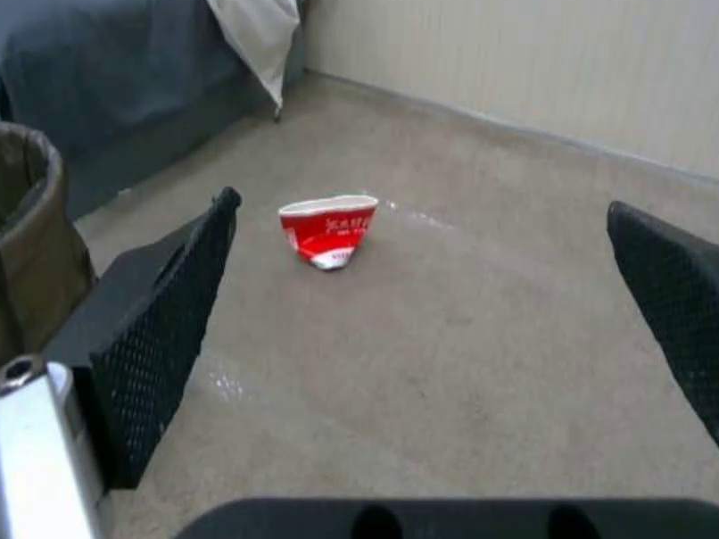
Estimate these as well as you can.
Question: Can u tell how long the crushed red-and-white cup is
(in mm)
Answer: 132 millimeters

Question: What depth does the camera see the crushed red-and-white cup at (mm)?
Answer: 723 millimeters

